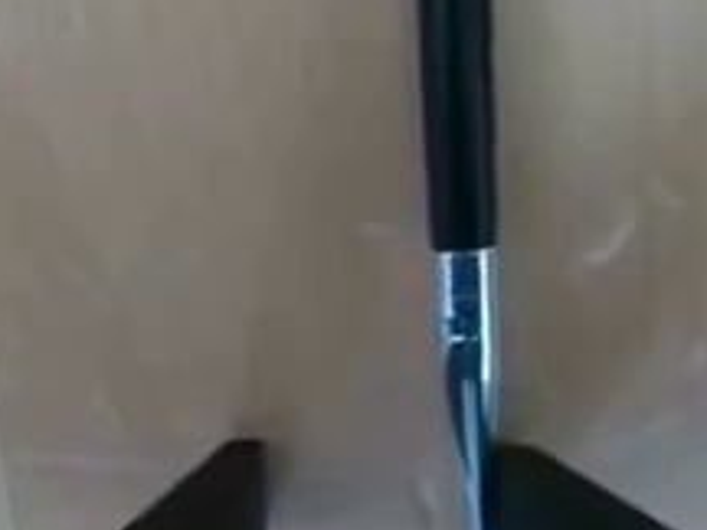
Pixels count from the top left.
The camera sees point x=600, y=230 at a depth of 10.0 cm.
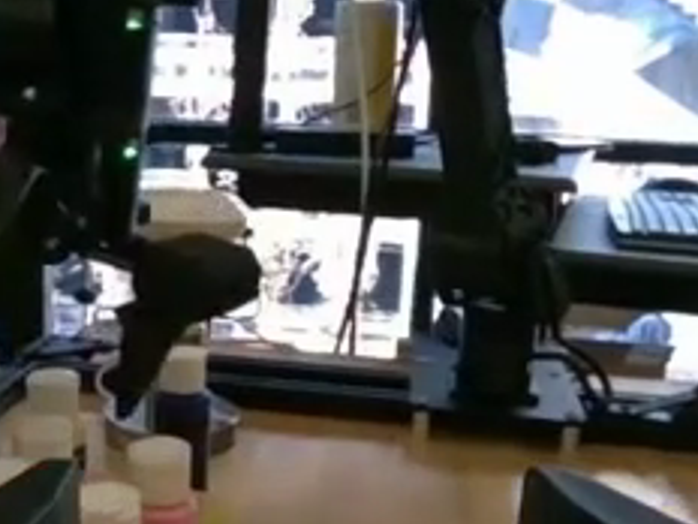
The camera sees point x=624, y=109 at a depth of 347.5 cm.
